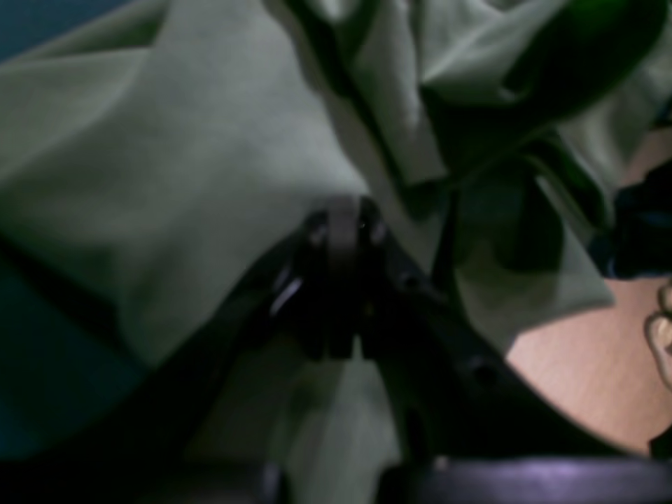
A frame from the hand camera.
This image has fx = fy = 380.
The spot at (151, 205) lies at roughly 10.6 centimeters from the camera.
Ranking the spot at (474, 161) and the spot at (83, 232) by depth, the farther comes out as the spot at (474, 161).
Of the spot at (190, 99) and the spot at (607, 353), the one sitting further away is the spot at (607, 353).
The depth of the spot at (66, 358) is 11.5 centimeters.
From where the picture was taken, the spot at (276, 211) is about 11.5 centimeters away.
